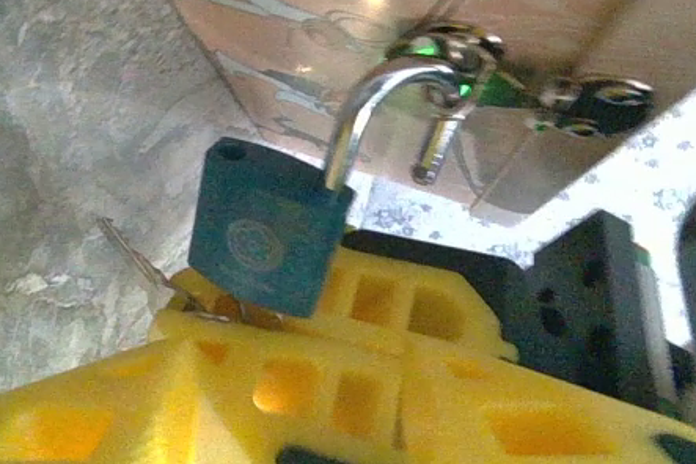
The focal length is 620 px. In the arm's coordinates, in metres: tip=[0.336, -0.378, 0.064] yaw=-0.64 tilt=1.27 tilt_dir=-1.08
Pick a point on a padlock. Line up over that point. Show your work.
Padlock: at (271, 214)
Spot straight below the gripper: (36, 280)
Offset right in the picture ≈ 0.018 m
Offset up in the picture ≈ 0.011 m
Picture right, in the arm's axes = (cos(yaw), sin(yaw)) = (cos(-0.64), sin(-0.64)) = (0.802, -0.597)
Picture up, in the arm's axes = (-sin(yaw), cos(yaw)) = (0.597, 0.802)
Move = offset right × picture right + offset up × picture up = 0.018 × (0.802, -0.597) + 0.011 × (0.597, 0.802) = (0.021, -0.002) m
Goal = tip + move = (0.336, -0.378) + (0.021, -0.002) = (0.357, -0.380) m
Distance to move = √(0.021² + (-0.002)²) = 0.021 m
Lined up before the move (within 0.02 m)? 0.021 ≥ 0.02, so no
